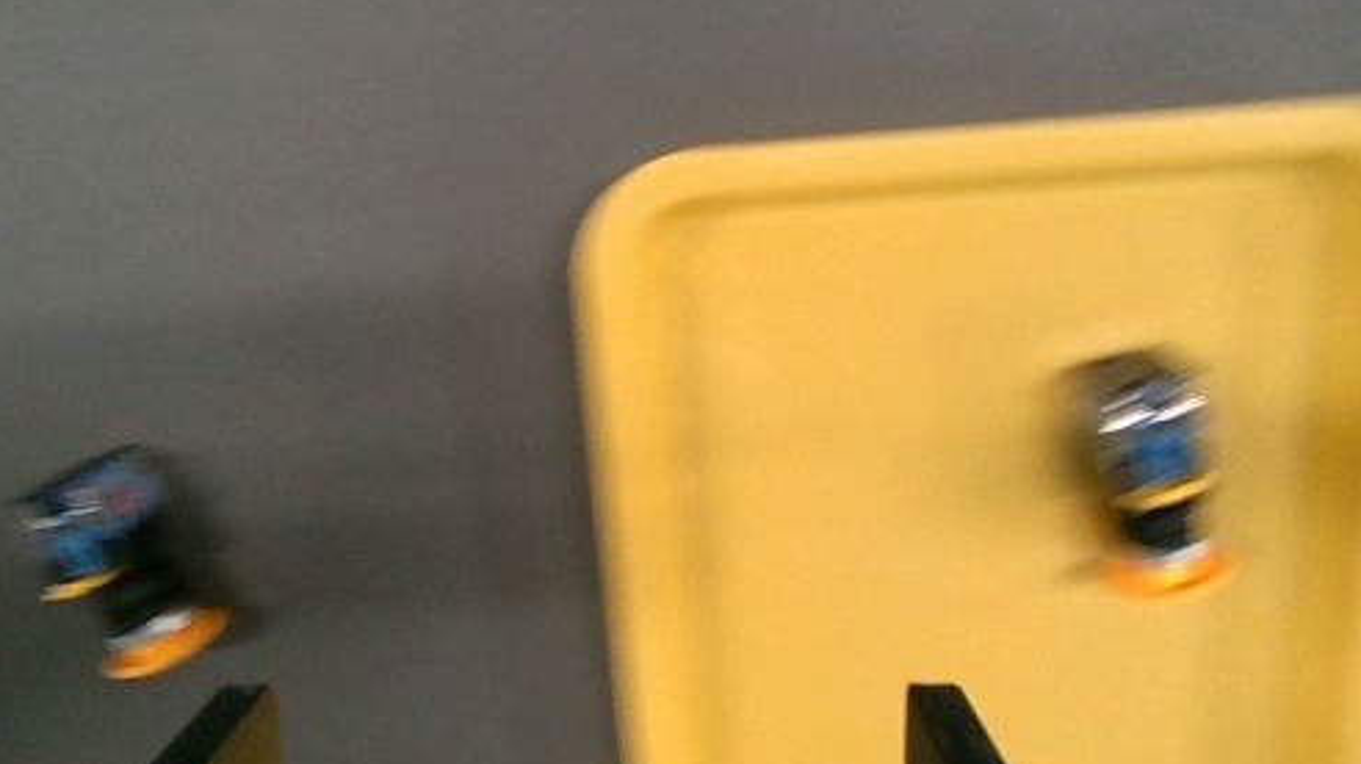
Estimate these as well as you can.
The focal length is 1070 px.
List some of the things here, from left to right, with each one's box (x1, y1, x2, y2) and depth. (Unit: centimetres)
small bottle with orange cap: [14, 446, 230, 681]; 37.3 cm
small bottle with orange cap: [1076, 349, 1225, 595]; 33.6 cm

